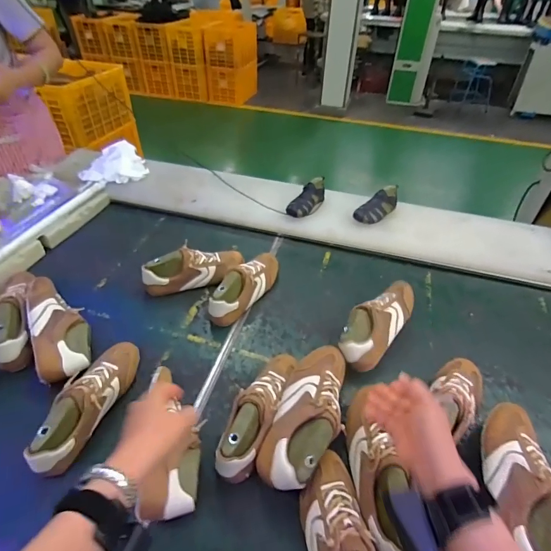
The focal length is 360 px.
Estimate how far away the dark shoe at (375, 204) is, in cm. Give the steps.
Opposite edges: (355, 220), (397, 186)
Real size across the view ≈ 16.1 cm
Size in the image = √((397 - 355)² + (220 - 186)²) = 54 px
Distance = focal length × real size / size in the image = 360 × 16.1 / 54 = 107.3 cm
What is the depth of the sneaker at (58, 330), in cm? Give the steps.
Opposite edges: (41, 276), (60, 381)
Real size across the view ≈ 22.1 cm
Size in the image = √((60 - 41)² + (381 - 276)²) = 107 px
Distance = focal length × real size / size in the image = 360 × 22.1 / 107 = 74.4 cm
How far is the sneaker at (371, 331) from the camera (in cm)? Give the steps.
Opposite edges: (403, 280), (346, 362)
Real size across the view ≈ 21.2 cm
Size in the image = √((403 - 346)² + (362 - 280)²) = 100 px
Distance = focal length × real size / size in the image = 360 × 21.2 / 100 = 76.3 cm
